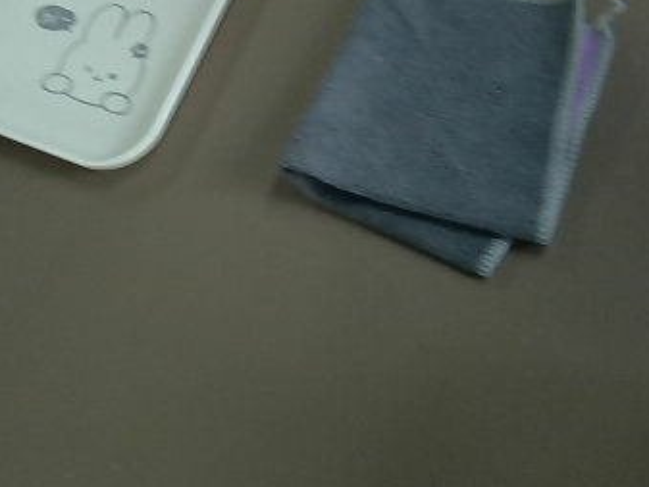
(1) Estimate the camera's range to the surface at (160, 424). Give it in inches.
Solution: 15.5 in
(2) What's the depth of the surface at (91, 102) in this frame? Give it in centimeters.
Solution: 45.2 cm
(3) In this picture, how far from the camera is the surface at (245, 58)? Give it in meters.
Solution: 0.445 m
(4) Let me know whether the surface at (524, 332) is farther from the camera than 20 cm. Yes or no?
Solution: yes
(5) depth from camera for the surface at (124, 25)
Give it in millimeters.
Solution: 465 mm
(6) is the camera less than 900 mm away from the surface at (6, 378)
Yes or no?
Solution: yes
